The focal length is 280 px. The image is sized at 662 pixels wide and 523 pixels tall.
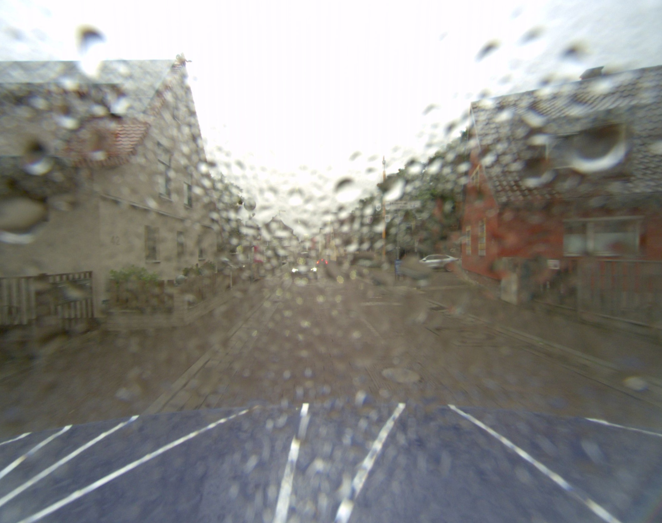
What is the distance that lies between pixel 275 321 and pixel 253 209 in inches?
277

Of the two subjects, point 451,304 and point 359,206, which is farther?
point 359,206

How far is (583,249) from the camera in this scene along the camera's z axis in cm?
898

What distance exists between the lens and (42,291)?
14.0 ft

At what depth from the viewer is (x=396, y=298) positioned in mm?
12139

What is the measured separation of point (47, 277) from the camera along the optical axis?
208 inches

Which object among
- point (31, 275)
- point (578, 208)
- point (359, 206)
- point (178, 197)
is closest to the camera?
point (31, 275)

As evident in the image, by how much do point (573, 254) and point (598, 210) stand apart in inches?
56.5

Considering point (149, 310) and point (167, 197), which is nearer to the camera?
point (149, 310)

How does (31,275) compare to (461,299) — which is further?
(461,299)

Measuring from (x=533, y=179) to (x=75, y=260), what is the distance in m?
12.4

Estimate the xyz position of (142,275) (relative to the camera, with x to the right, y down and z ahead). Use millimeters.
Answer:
(-4989, 370, 7057)

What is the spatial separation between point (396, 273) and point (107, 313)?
2493 centimetres

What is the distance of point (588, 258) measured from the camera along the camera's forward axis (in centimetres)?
888

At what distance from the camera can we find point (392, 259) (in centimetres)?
5071

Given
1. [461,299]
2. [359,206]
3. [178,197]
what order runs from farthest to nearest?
[359,206] > [461,299] > [178,197]

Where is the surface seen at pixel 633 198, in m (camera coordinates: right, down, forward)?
(7.51, -1.56, 7.87)

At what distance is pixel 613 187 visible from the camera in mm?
8475

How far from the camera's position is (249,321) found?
722 cm

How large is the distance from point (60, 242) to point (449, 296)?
12151 millimetres

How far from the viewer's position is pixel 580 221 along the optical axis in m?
8.70

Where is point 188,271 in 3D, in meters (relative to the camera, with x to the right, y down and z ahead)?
(-5.29, 0.37, 10.02)

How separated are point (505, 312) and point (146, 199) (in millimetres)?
10645
